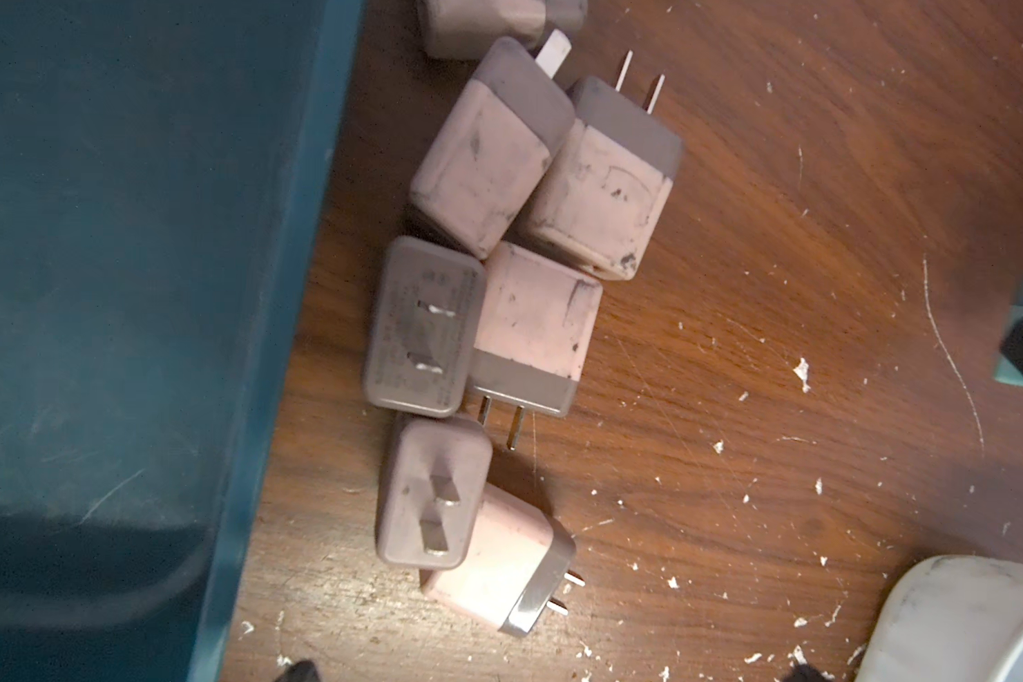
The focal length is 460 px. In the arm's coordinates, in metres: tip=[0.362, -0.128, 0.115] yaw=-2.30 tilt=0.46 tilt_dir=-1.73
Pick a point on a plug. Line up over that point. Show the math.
Plug: pixel (501, 585)
Where the gripper would land: (482, 534)
Gap right in the image: about 0.010 m
Gap up in the image: about -0.029 m
Image right, in the arm's axes = (cos(yaw), sin(yaw)) = (cos(-2.30), sin(-2.30)) = (-0.666, -0.746)
Image up, in the arm's axes = (-sin(yaw), cos(yaw)) = (0.746, -0.666)
Move = gap right * image right + gap up * image up = 0.010 * (-0.666, -0.746) + (-0.029) * (0.746, -0.666) = (-0.028, 0.012) m
New position = tip + move = (0.362, -0.128) + (-0.028, 0.012) = (0.334, -0.116) m
Distance to move = sqrt((-0.028)^2 + 0.012^2) = 0.030 m
Lined up before moving (within 0.02 m)? 0.030 >= 0.02, so no
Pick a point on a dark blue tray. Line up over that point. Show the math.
Dark blue tray: pixel (114, 104)
Where the gripper would land: (482, 534)
Gap right in the image: about -0.084 m
Gap up in the image: about 0.113 m
Image right, in the arm's axes = (cos(yaw), sin(yaw)) = (cos(-2.30), sin(-2.30)) = (-0.666, -0.746)
Image up, in the arm's axes = (-sin(yaw), cos(yaw)) = (0.746, -0.666)
Move = gap right * image right + gap up * image up = -0.084 * (-0.666, -0.746) + 0.113 * (0.746, -0.666) = (0.140, -0.013) m
New position = tip + move = (0.362, -0.128) + (0.140, -0.013) = (0.502, -0.141) m
Distance to move = sqrt(0.140^2 + (-0.013)^2) = 0.141 m
Lined up before moving (within 0.02 m)? 0.141 >= 0.02, so no
